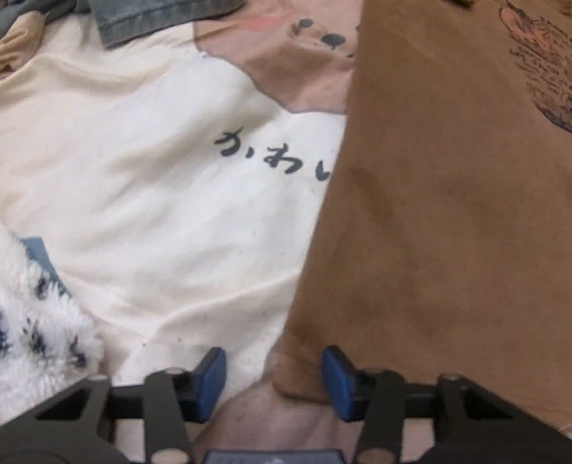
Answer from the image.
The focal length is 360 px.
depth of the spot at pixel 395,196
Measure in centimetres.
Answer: 18 centimetres
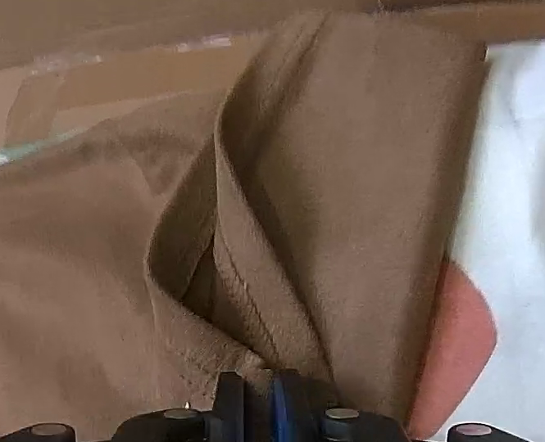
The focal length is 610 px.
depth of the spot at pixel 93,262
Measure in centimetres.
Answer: 22 centimetres
